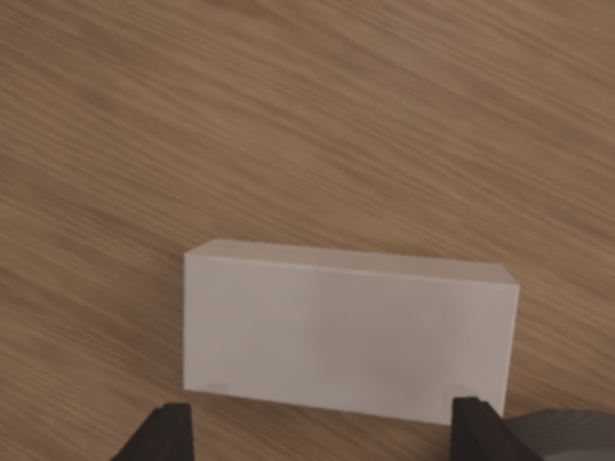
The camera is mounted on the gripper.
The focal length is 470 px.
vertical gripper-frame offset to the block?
0.7in up.

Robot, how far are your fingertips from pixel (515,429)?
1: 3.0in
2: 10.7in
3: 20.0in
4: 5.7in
1

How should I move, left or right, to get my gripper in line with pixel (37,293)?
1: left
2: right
1

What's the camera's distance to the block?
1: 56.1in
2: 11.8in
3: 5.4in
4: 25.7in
3

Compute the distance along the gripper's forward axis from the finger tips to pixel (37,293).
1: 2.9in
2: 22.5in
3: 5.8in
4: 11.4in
1

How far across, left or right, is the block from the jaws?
0.3in to the right.

